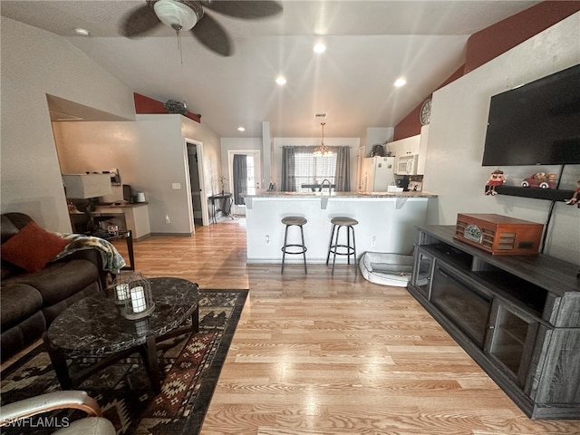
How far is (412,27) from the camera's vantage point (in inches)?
98.3

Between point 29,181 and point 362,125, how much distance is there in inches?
238

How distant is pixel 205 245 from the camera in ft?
14.0

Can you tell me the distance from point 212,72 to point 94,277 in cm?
327

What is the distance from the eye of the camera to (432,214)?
3.15m

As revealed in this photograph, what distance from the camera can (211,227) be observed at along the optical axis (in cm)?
559

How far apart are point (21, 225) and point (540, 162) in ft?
14.8

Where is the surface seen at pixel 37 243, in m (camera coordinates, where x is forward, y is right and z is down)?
(2.10, -2.34, 0.24)

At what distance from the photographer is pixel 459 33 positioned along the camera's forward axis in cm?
267

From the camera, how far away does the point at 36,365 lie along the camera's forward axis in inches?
63.4

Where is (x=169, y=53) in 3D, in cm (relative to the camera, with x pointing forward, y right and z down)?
(317, -169, -228)

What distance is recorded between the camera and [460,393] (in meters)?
1.43

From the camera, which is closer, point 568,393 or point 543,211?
point 568,393

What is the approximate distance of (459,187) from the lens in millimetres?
2637

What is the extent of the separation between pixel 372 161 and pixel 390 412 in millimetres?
4926

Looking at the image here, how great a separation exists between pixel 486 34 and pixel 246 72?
10.1 feet

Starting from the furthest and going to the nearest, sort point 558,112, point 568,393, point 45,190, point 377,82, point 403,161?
point 403,161 → point 377,82 → point 45,190 → point 558,112 → point 568,393

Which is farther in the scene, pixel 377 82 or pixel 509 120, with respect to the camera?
pixel 377 82

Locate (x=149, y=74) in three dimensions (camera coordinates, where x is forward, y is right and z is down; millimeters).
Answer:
(3656, -2256, -2300)

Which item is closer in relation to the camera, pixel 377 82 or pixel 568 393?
pixel 568 393

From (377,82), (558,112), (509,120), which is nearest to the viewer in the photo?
(558,112)

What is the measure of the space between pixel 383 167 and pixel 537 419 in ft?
15.2

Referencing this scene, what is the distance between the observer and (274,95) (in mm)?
4305
